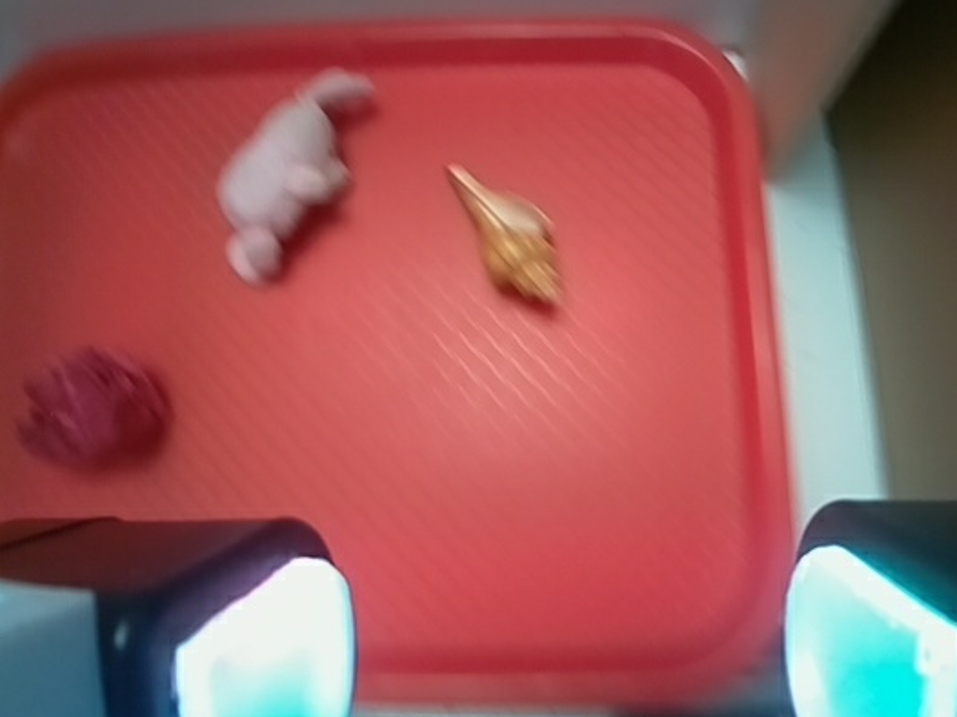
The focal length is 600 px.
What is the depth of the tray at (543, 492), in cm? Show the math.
Real size ~ 32.1 cm
Edges: (392, 24), (392, 701)
Apparent size = 701 - 24 = 677 px
Distance from the camera = focal length * real size / apparent size = 600 * 32.1 / 677 = 28.4 cm
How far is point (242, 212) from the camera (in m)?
0.266
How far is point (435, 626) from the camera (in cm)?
25.4
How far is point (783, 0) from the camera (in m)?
0.260
